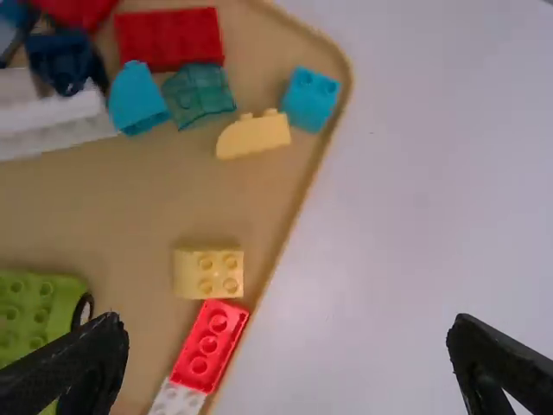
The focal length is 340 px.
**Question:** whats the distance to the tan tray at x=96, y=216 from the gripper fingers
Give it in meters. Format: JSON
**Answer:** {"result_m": 0.185}

